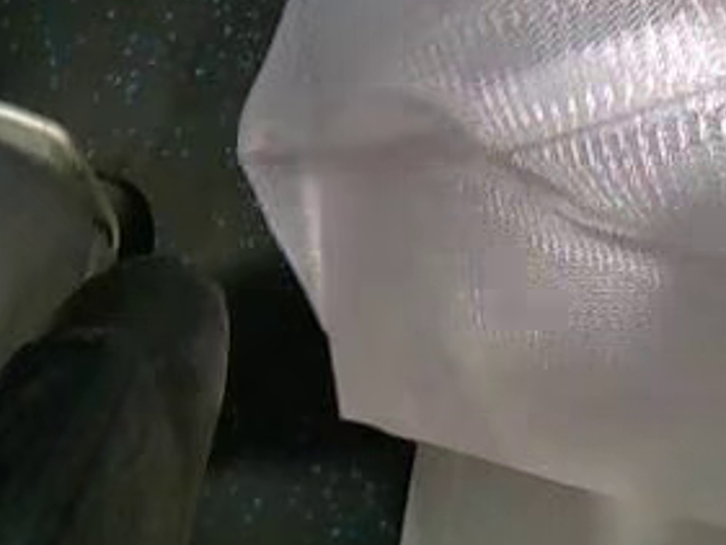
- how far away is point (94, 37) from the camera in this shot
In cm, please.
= 59.7
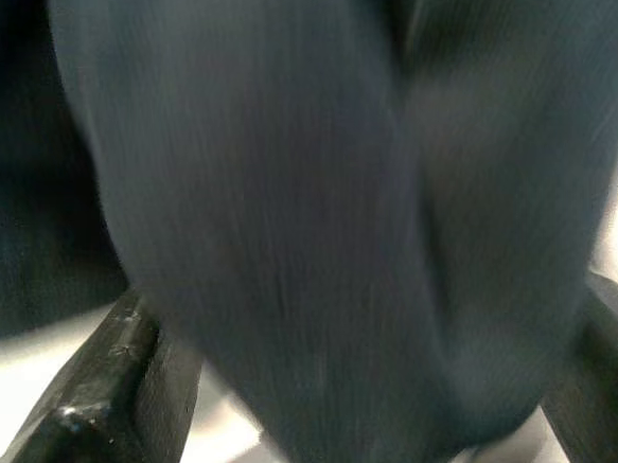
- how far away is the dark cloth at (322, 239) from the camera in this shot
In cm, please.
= 5.7
